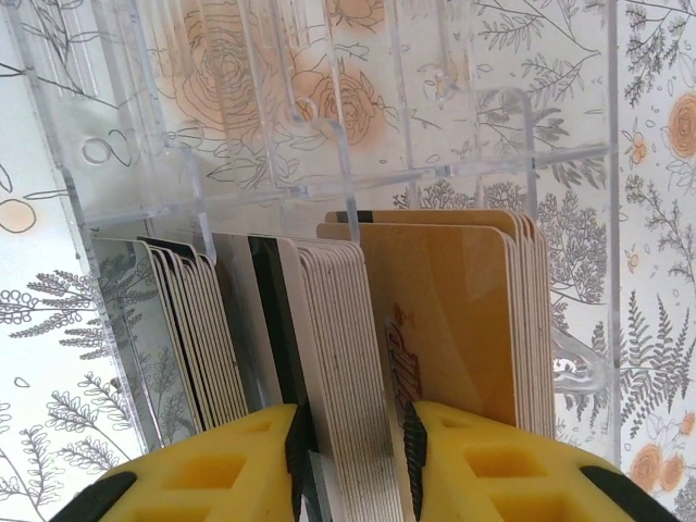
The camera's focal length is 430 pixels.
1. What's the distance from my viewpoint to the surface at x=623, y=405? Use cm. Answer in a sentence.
Relative to the camera, the surface at x=623, y=405 sits at a depth of 27.7 centimetres.
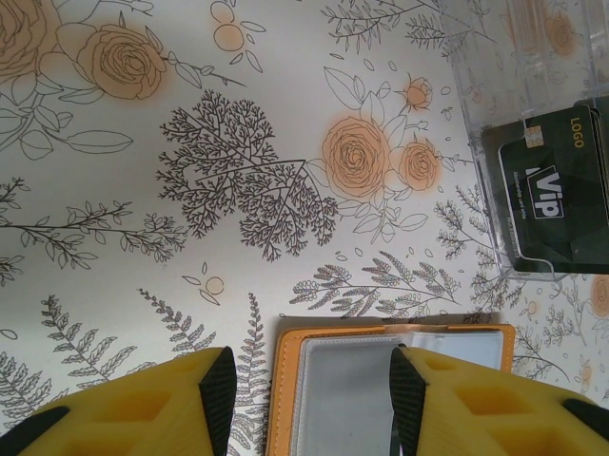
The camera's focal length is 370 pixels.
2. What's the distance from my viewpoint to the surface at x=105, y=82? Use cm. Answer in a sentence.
Relative to the camera, the surface at x=105, y=82 sits at a depth of 13.1 centimetres.
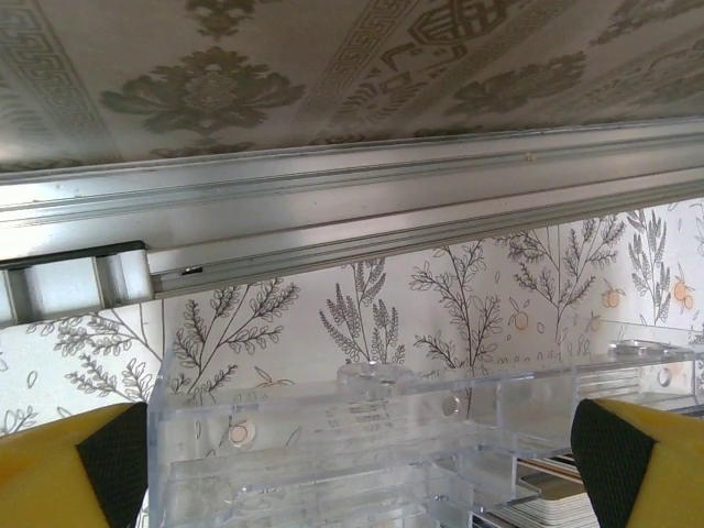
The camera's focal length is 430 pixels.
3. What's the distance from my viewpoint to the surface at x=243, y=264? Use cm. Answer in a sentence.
Relative to the camera, the surface at x=243, y=264 sits at a depth of 17.9 centimetres.
